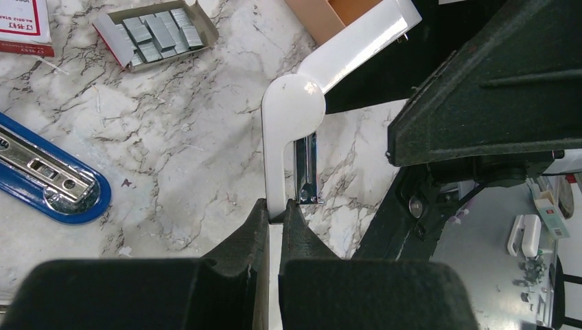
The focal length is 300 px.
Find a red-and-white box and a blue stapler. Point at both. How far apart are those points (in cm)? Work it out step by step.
Red-and-white box: pixel (25, 29), depth ≈ 17.5 cm
Blue stapler: pixel (45, 178), depth ≈ 15.8 cm
Gap across the image ≈ 9.1 cm
Depth gap = 17.5 − 15.8 = 1.7 cm
Straight-line distance = √(gap across the image² + depth gap²) = √(9.1² + 1.7²) = 9.3 cm
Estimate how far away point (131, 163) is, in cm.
21.2
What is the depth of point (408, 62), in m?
0.171
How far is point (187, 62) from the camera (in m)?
0.250
